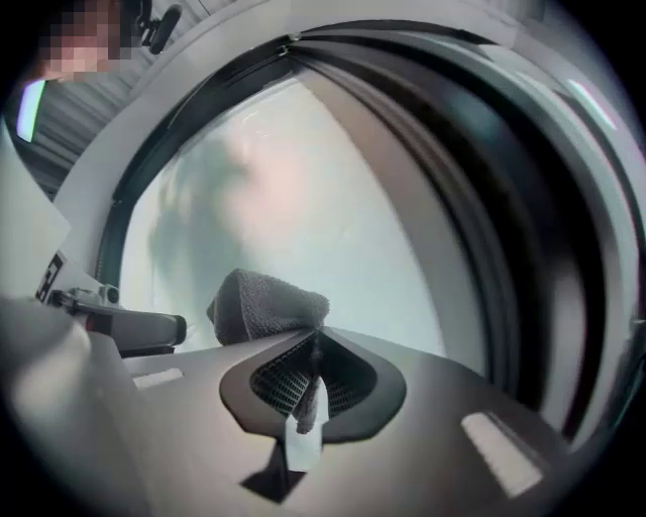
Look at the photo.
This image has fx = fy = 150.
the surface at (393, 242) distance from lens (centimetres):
12.6
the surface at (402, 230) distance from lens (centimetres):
12.6
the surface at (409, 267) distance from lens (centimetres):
11.9
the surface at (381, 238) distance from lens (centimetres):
13.0
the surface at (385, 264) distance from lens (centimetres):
12.5
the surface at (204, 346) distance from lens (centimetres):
15.2
